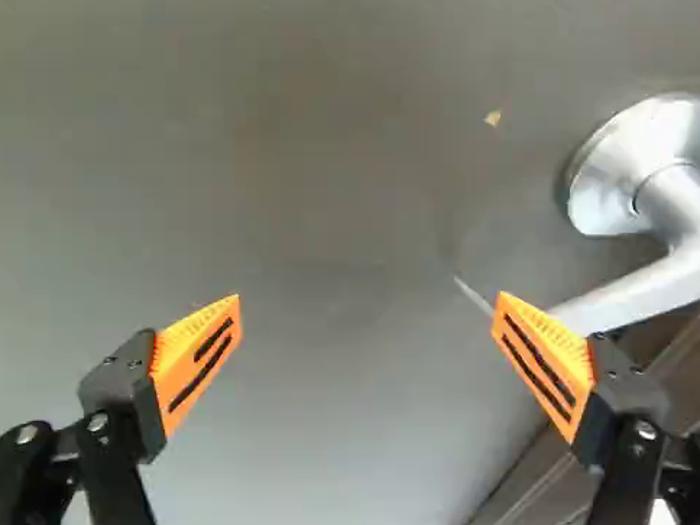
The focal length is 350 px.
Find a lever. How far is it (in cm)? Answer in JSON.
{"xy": [668, 284], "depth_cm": 14.1}
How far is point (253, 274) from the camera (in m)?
0.22
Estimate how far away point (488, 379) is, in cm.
32.5
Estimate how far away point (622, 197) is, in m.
0.18
